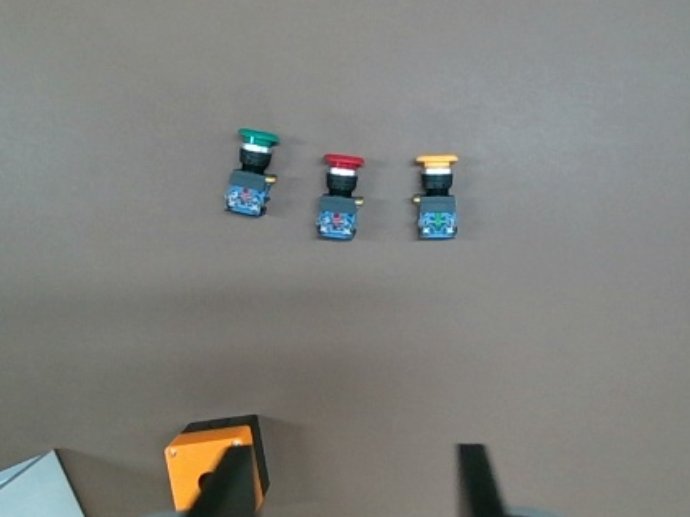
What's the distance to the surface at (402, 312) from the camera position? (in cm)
About 61.0 cm

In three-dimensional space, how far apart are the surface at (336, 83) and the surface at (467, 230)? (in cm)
About 18.6 cm

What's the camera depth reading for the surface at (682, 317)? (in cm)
About 58.2 cm

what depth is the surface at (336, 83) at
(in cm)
About 59.2 cm

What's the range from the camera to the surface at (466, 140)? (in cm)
About 58.6 cm

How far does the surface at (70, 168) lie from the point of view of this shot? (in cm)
About 62.8 cm

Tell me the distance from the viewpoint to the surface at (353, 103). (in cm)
About 59.3 cm

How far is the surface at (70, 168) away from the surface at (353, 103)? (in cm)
About 28.2 cm

